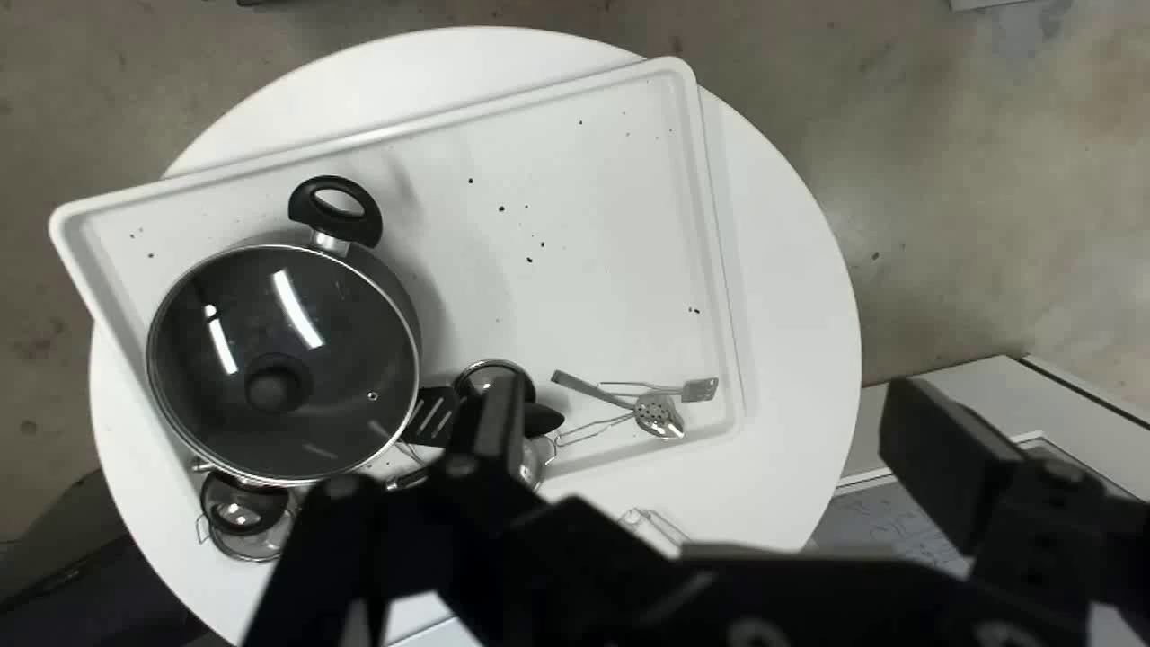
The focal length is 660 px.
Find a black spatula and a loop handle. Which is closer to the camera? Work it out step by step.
Black spatula: pixel (435, 416), depth ≈ 73.7 cm
Loop handle: pixel (337, 208), depth ≈ 62.1 cm
Comparison: 62.1 < 73.7
Closer to the camera: loop handle
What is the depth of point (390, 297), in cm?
61.8
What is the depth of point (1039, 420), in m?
1.489
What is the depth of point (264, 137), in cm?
66.8
